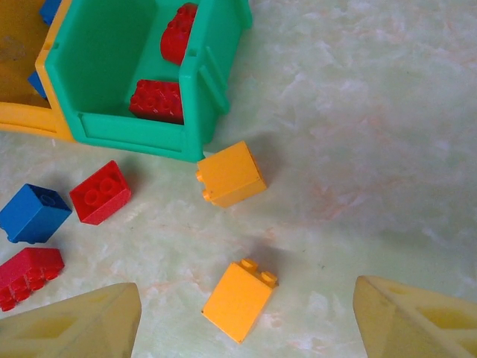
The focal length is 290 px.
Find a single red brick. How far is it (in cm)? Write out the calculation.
Position in the image: (100, 192)
Edge pixels: (88, 178), (114, 213)
Apparent size = sqrt((114 - 88)^2 + (213 - 178)^2) = 44 px
Actual size ≈ 3.7 cm
Distance = focal length * actual size / apparent size = 290 * 3.7 / 44 = 24.4 cm
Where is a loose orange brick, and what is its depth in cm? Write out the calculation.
Position in the image: (240, 298)
Edge pixels: (217, 284), (262, 312)
Apparent size = sqrt((262 - 217)^2 + (312 - 284)^2) = 53 px
Actual size ≈ 3.2 cm
Distance = focal length * actual size / apparent size = 290 * 3.2 / 53 = 17.5 cm
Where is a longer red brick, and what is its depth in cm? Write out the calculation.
Position in the image: (28, 274)
Edge pixels: (14, 256), (37, 289)
Apparent size = sqrt((37 - 14)^2 + (289 - 256)^2) = 40 px
Actual size ≈ 3.3 cm
Distance = focal length * actual size / apparent size = 290 * 3.3 / 40 = 23.9 cm
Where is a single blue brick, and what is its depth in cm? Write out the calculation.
Position in the image: (33, 214)
Edge pixels: (12, 198), (52, 234)
Apparent size = sqrt((52 - 12)^2 + (234 - 198)^2) = 54 px
Actual size ≈ 4.4 cm
Distance = focal length * actual size / apparent size = 290 * 4.4 / 54 = 23.6 cm
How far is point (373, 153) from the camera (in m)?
0.215
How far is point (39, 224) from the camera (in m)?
0.247
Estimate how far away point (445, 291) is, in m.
0.181
